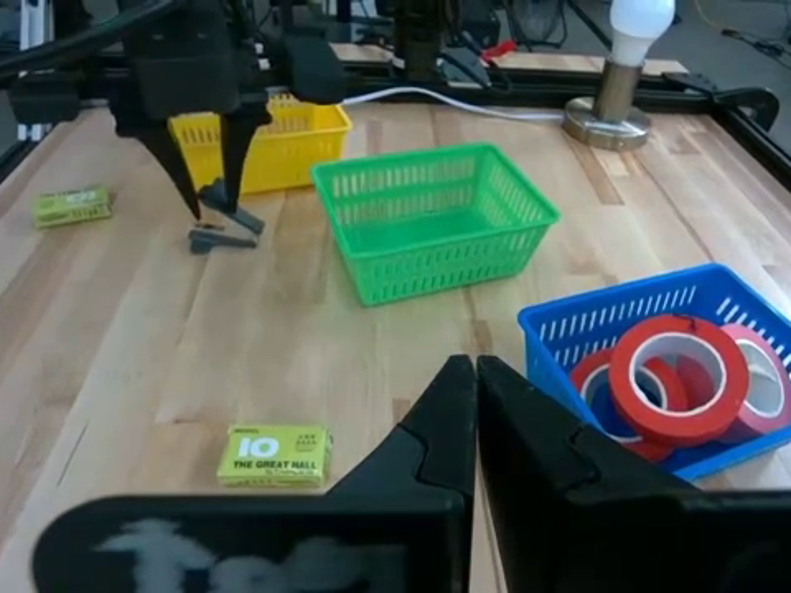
The distance between the lens and the blue basket at pixel [574, 326] is 319 mm.
From the image, the width of the tape at pixel [664, 336] is estimated at 61 mm.
